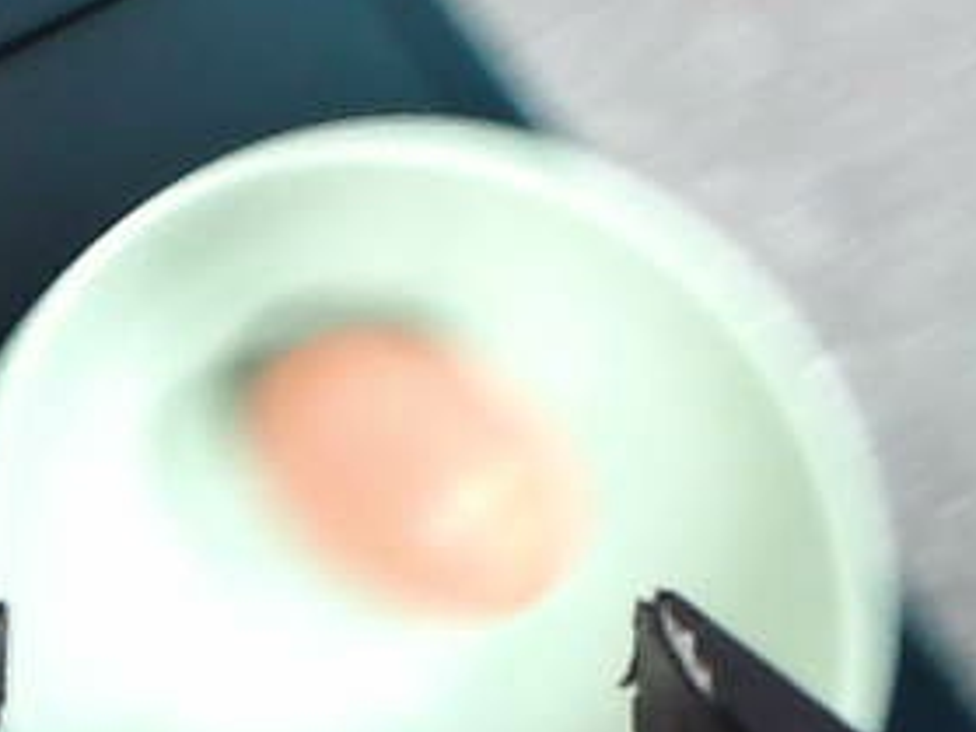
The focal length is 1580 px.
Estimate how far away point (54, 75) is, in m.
0.317
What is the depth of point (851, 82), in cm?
34.1
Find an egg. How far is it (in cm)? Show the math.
Location: (418, 474)
Edges: (258, 367), (563, 571)
Size in pixels = √((563 − 258)² + (571 − 367)²) = 367 px
Physical size ≈ 6.6 cm
Distance = focal length × physical size / size in pixels = 1580 × 6.6 / 367 = 28.4 cm
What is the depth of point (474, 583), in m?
0.286
